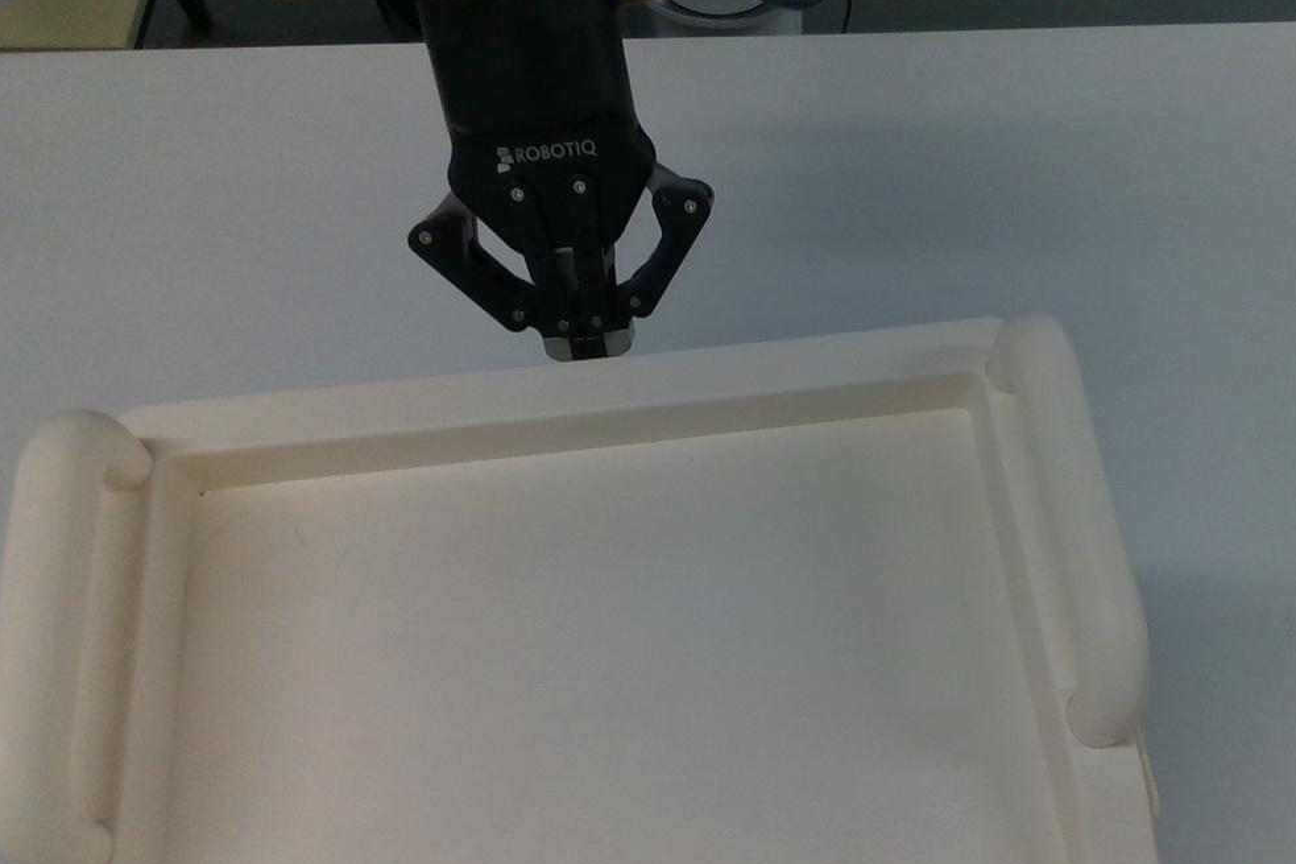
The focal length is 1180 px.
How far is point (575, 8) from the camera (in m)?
0.433
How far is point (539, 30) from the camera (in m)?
0.427
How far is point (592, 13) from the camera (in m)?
0.439
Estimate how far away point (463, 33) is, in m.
0.427
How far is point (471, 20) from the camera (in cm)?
42.5
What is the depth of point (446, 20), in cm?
42.8
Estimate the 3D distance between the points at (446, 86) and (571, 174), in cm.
5.6
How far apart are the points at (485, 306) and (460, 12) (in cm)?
12.0
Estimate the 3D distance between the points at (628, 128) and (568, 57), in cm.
4.0
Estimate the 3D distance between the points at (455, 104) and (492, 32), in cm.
3.4
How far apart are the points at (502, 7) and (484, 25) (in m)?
0.010
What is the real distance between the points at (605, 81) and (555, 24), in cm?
2.9
